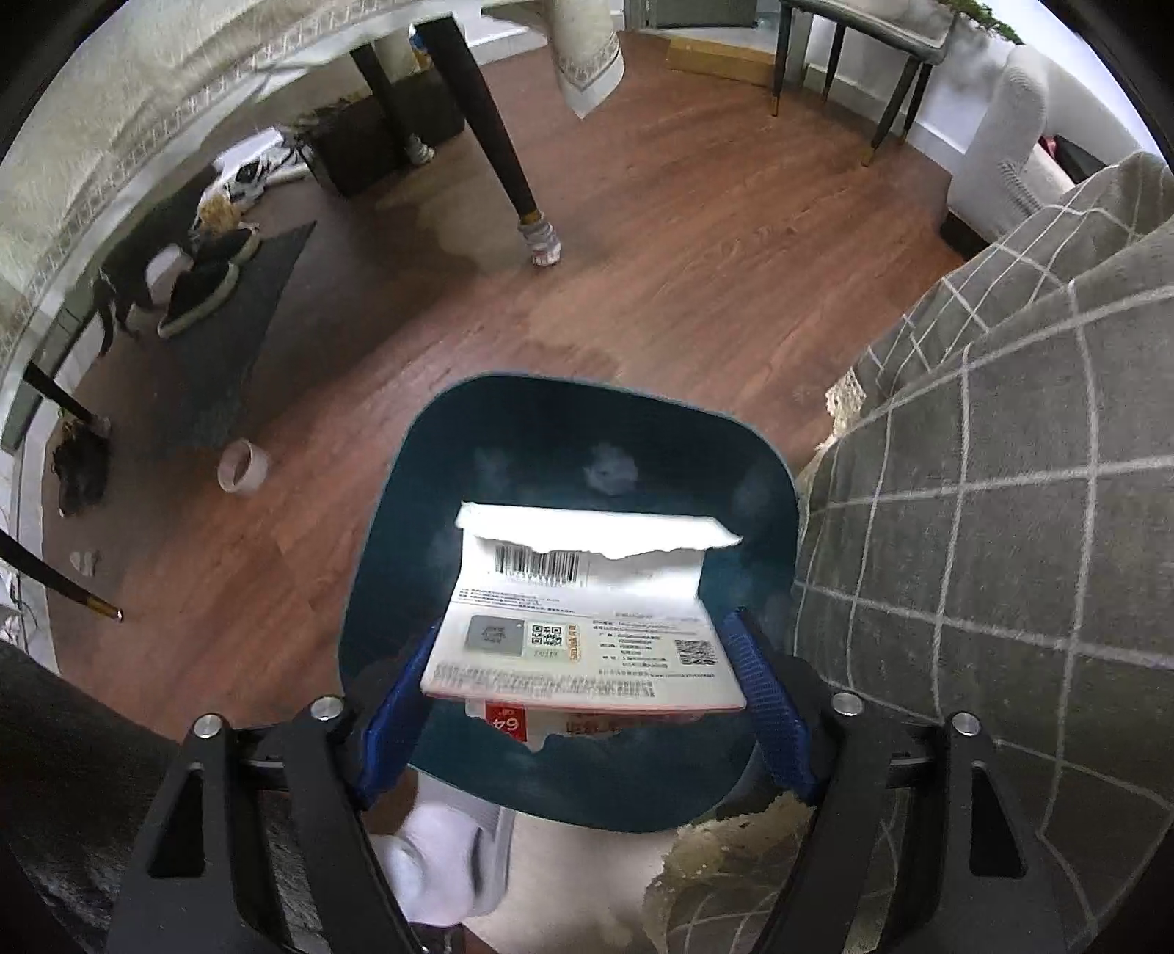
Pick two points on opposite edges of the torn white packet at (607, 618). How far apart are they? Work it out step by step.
Actual size: about 6.9 cm
Opposite edges: (446, 608), (713, 625)
Size in pixels = sqrt((713 - 446)^2 + (625 - 608)^2) = 268 px
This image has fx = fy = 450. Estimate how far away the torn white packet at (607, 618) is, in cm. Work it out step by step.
Depth = focal length * actual size / size in pixels = 450 * 6.9 / 268 = 11.6 cm
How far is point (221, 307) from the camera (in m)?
0.70
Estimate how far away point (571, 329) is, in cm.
59.8
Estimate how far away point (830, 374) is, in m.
0.56
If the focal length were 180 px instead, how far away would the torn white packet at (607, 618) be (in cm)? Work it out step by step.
Depth = focal length * actual size / size in pixels = 180 * 6.9 / 268 = 4.6 cm
